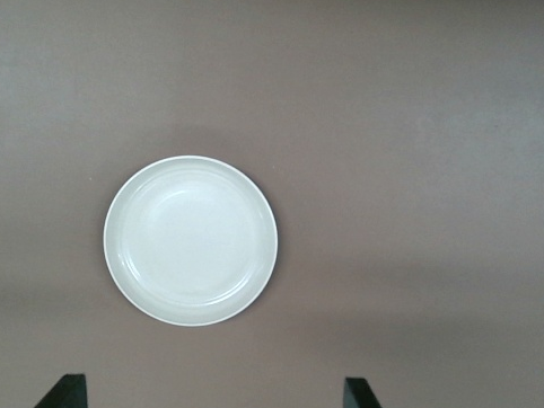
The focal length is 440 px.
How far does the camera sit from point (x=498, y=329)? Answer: 55.1 cm
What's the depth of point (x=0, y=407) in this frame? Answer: 52.0 cm
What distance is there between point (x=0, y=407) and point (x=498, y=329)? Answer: 63.8 cm
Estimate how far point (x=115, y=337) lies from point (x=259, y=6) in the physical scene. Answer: 42.9 cm
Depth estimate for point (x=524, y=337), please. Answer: 55.3 cm
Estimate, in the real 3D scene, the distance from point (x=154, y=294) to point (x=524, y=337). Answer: 46.4 cm
